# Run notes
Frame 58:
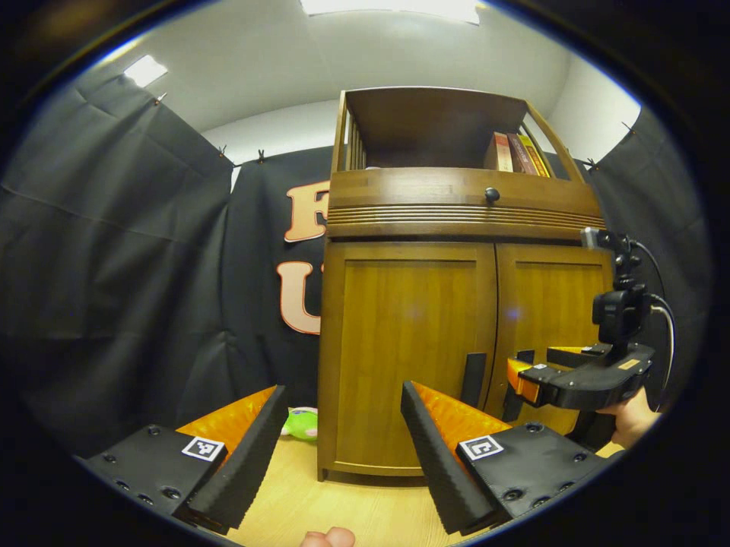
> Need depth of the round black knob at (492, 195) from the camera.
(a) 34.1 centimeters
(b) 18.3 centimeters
a
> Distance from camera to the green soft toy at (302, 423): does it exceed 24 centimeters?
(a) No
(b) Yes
b
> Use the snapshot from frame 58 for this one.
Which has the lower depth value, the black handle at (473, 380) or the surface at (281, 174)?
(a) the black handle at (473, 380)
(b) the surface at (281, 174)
a
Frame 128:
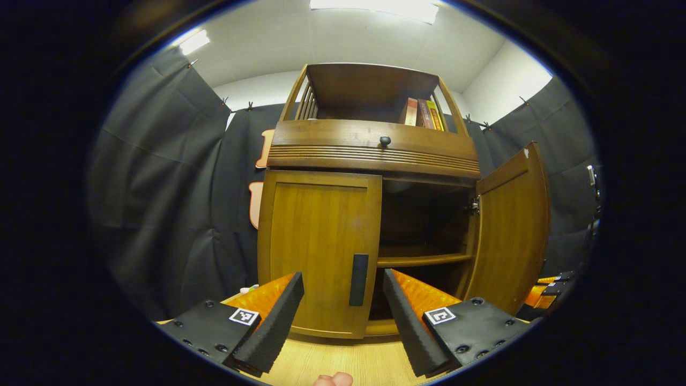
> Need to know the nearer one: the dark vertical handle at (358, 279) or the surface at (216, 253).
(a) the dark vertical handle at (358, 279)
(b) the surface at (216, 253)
a
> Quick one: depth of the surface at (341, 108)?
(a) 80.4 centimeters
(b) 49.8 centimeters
a
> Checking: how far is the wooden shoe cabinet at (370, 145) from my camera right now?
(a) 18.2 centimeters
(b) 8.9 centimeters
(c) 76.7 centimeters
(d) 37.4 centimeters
d
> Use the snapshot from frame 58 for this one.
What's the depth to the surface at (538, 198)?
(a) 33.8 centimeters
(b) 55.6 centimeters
a
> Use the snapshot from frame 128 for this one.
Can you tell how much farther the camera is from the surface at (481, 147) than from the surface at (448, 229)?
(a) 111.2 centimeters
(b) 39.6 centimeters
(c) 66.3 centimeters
b
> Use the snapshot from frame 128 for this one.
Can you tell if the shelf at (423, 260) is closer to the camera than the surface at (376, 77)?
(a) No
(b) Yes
b
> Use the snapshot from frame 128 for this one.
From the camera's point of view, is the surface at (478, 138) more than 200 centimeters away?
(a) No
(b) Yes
a
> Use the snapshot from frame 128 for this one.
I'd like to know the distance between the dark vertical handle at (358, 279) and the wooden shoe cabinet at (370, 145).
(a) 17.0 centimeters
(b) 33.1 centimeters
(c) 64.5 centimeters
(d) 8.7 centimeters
b
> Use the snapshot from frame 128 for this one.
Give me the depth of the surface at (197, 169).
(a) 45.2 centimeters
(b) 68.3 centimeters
b
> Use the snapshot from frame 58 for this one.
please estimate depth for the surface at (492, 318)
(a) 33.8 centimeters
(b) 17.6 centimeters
a
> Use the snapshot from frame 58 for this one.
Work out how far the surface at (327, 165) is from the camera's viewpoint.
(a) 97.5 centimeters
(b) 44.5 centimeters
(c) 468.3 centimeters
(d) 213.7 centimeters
a
